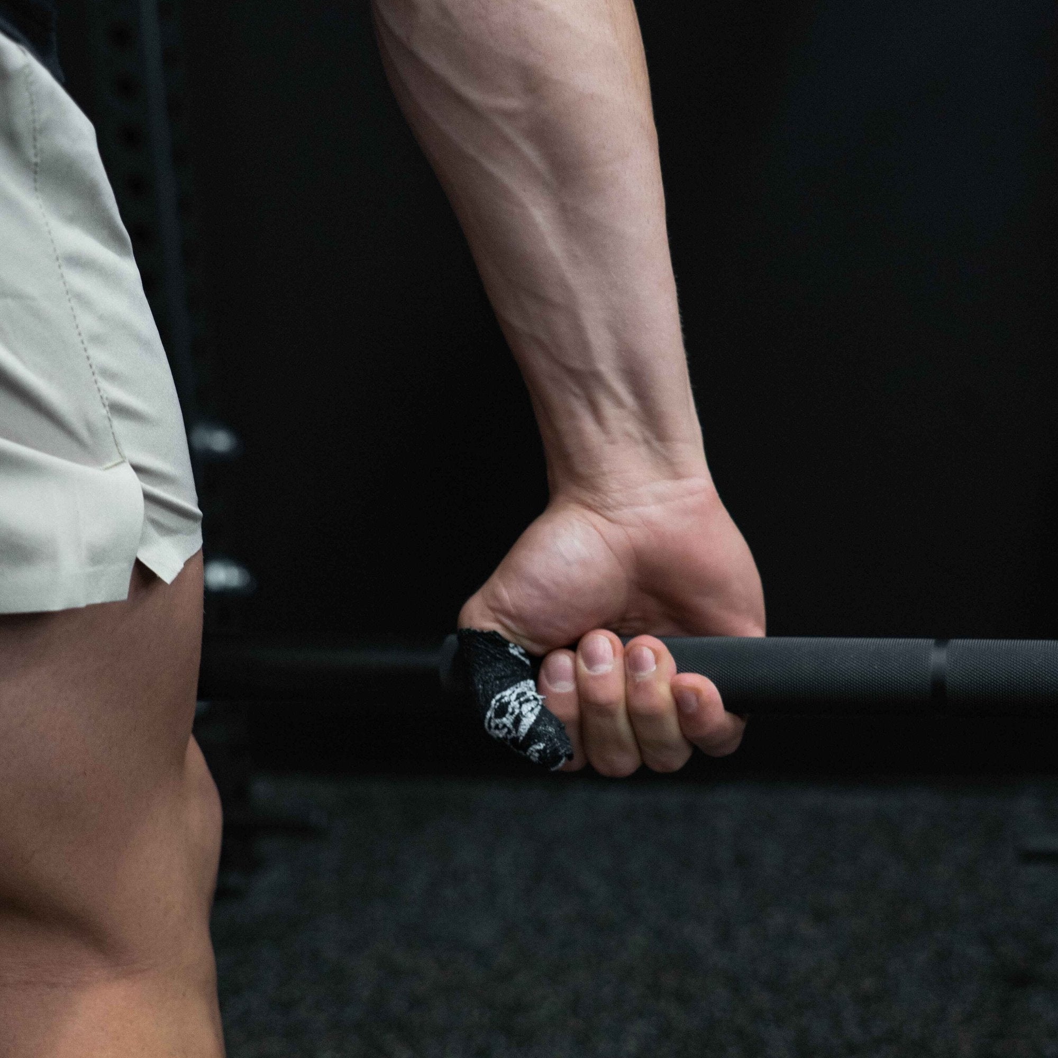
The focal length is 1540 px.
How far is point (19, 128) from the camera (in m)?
0.454
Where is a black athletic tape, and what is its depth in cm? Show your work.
Position in the image: (511, 697)
Edge pixels: (462, 628), (558, 767)
Size in the image = √((558 - 462)² + (767 - 628)²) = 169 px
Real size ≈ 6.3 cm
Distance from the camera = focal length · real size / size in the image = 1540 · 6.3 / 169 = 57.4 cm
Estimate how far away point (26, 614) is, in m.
0.467
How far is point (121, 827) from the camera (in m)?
0.500
